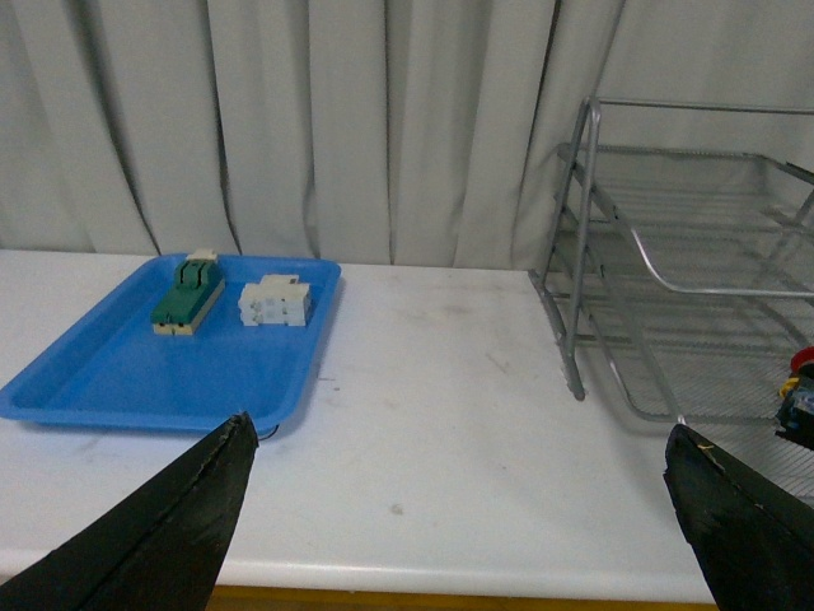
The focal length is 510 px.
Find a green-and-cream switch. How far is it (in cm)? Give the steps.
Position in the image: (186, 297)
Edge pixels: (172, 285), (210, 307)
Span in pixels = √((210 - 172)² + (307 - 285)²) = 44 px
True span ≈ 5.3 cm
Depth = focal length × true span / span in pixels = 510 × 5.3 / 44 = 61.4 cm
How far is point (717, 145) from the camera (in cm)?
62.5
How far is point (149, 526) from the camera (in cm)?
6.8
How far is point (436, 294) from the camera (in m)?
0.686
